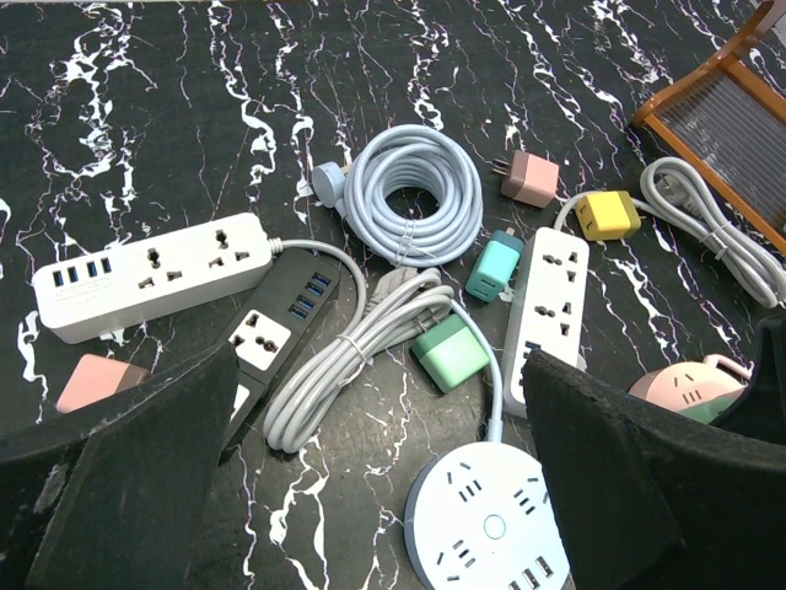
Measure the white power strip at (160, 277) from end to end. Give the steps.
Real size: about 15.7 cm
Edge pixels: (40, 310), (270, 248)
Apparent size = sqrt((270 - 40)^2 + (310 - 248)^2) = 238 px
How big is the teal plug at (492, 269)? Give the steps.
Real size: about 6.1 cm
Edge pixels: (479, 298), (512, 231)
Apparent size = sqrt((512 - 479)^2 + (298 - 231)^2) = 75 px
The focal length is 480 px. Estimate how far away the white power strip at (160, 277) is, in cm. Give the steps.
Distance = focal length * real size / apparent size = 480 * 15.7 / 238 = 31.7 cm
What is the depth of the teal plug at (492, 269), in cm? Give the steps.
Distance = focal length * real size / apparent size = 480 * 6.1 / 75 = 39.0 cm
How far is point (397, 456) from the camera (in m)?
0.345
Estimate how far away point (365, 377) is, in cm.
36.4
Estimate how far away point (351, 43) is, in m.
0.512
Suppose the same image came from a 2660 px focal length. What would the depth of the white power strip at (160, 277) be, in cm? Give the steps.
Distance = focal length * real size / apparent size = 2660 * 15.7 / 238 = 175.5 cm
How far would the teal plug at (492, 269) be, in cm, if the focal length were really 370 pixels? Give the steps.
Distance = focal length * real size / apparent size = 370 * 6.1 / 75 = 30.1 cm
